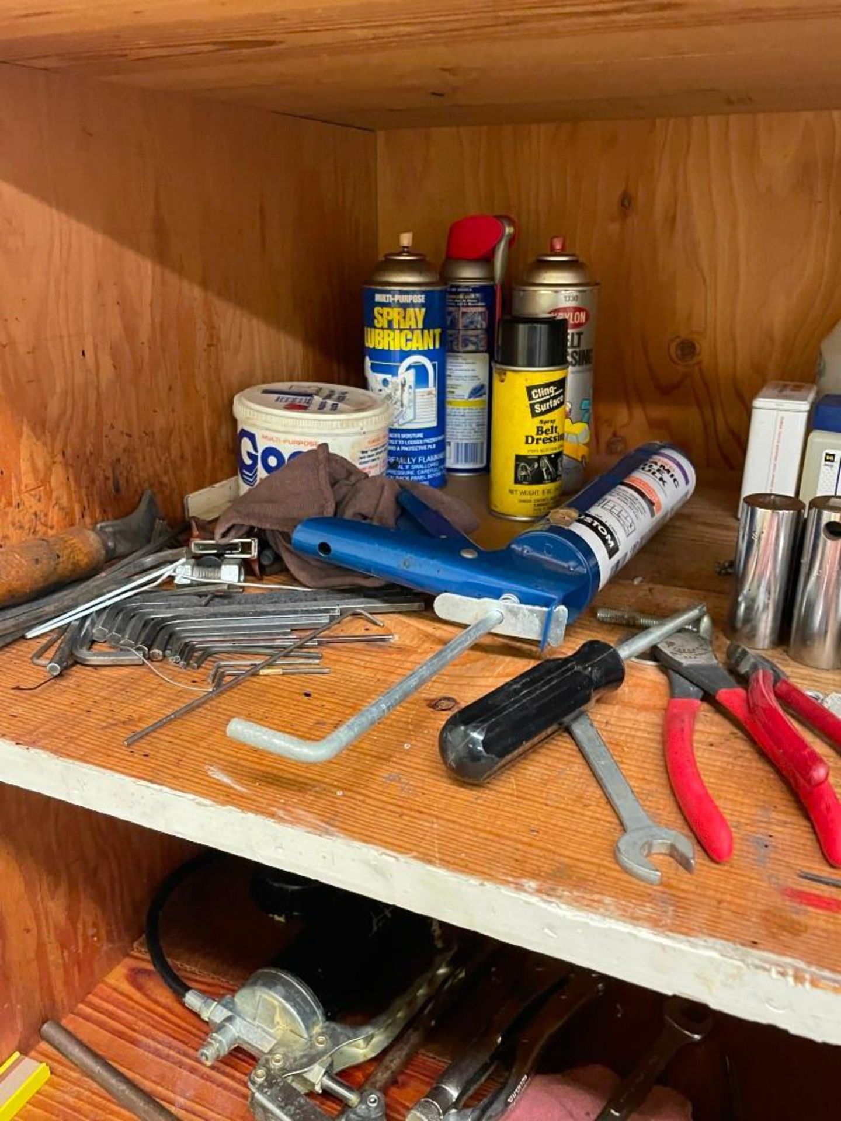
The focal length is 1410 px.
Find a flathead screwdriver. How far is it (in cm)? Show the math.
Location: (542, 702)
Edge pixels: (445, 760), (705, 605)
Size in pixels = sqrt((705 - 445)**2 + (760 - 605)**2) = 303 px
True size ~ 16.1 cm
Depth = focal length * true size / size in pixels = 1410 * 16.1 / 303 = 74.9 cm
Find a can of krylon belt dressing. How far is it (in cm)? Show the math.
Location: (579, 312)
Edge pixels: (554, 238), (583, 484)
Size in pixels = sqrt((583 - 554)**2 + (484 - 238)**2) = 248 px
True size ~ 19.8 cm
Depth = focal length * true size / size in pixels = 1410 * 19.8 / 248 = 112.6 cm
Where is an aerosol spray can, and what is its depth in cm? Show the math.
Location: (472, 333)
Edge pixels: (463, 472), (479, 214)
Size in pixels = sqrt((479 - 463)**2 + (472 - 214)**2) = 258 px
True size ~ 21.2 cm
Depth = focal length * true size / size in pixels = 1410 * 21.2 / 258 = 115.9 cm
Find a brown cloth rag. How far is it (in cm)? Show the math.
Location: (326, 500)
Edge pixels: (221, 516), (468, 507)
Size in pixels = sqrt((468 - 221)**2 + (516 - 507)**2) = 247 px
True size ~ 16.7 cm
Depth = focal length * true size / size in pixels = 1410 * 16.7 / 247 = 95.3 cm
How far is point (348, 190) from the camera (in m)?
1.225
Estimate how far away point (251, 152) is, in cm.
107.8
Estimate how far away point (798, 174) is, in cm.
111.5
